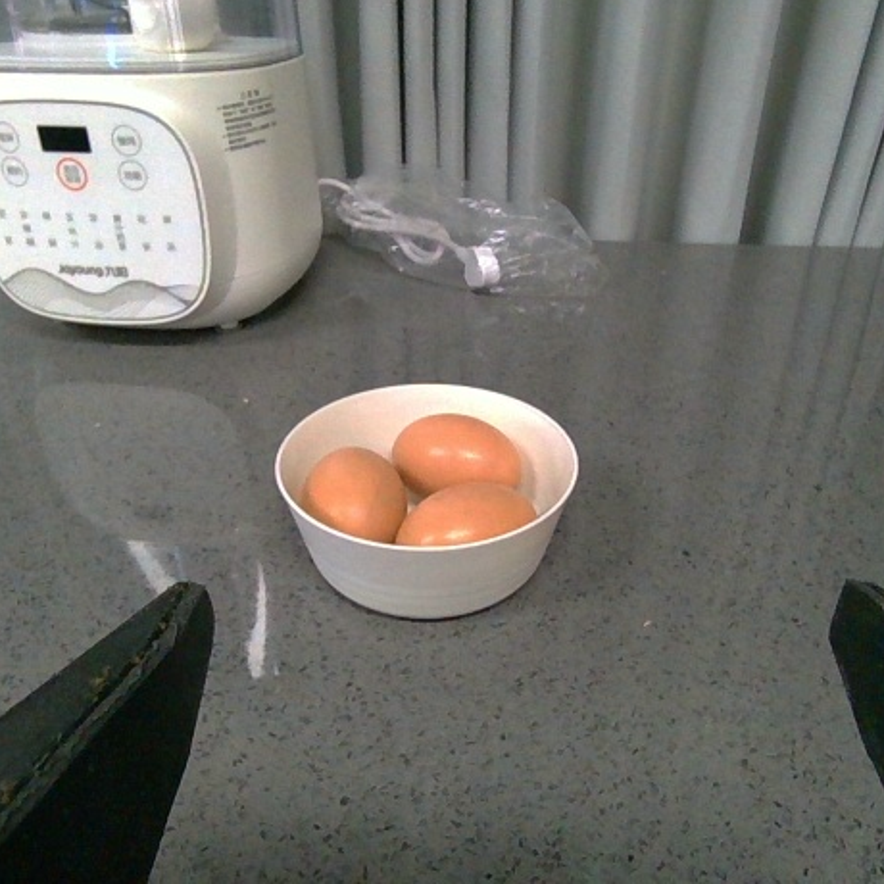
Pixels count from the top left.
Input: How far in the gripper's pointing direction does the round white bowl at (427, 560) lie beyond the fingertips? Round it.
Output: approx. 13 centimeters
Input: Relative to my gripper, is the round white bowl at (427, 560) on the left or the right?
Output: left
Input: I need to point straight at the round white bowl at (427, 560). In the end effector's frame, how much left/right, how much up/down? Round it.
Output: left 1 centimeter, then down 10 centimeters
